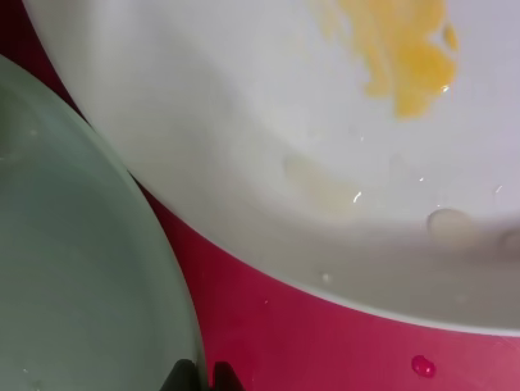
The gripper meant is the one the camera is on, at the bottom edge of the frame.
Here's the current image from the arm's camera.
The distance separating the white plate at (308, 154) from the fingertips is 5.7 centimetres.
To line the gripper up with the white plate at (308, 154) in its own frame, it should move 2.4 centimetres to the right and 4.7 centimetres up.
